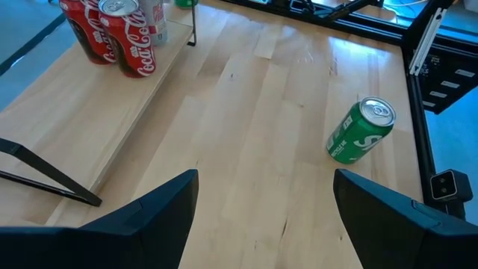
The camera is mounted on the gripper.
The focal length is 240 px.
To get the red can at <122, 14> centred in the shot as soon as possible, should the camera turn right or left?
left
Suppose a straight sweep across the picture passes the red can at <122, 14> and then the green can at <366, 125>. Does it end on the left or right side?
right
Which side edge of the image, left or right, would the green can at <366, 125> reach first if pushed sideways along the shortest route out?
right
